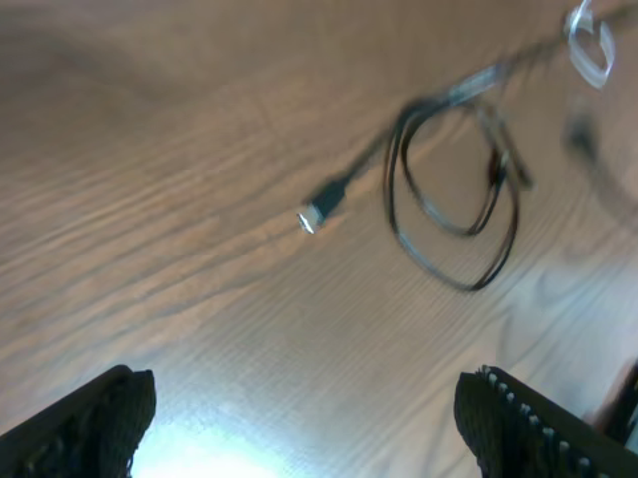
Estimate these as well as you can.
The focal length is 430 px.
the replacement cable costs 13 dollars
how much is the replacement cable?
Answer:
13 dollars
Quick one: the spot at pixel (68, 140) or the spot at pixel (572, 457), which is farther out from the camera?
Answer:
The spot at pixel (68, 140)
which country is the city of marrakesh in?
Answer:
morocco
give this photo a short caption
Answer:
looped black cable on a wooden surface
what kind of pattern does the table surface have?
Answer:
wood grain
Depth of the spot at pixel (505, 276) from the viewer? Measure in centimeters. Round it. Spell it out.
Answer:
Forty-four centimetres
Work out how far the plug seen at (324, 207) is from the camera's viewpoint. Measure in centimeters. Round it. Spell it out.
Answer:
Thirty-four centimetres
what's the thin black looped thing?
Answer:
a cable
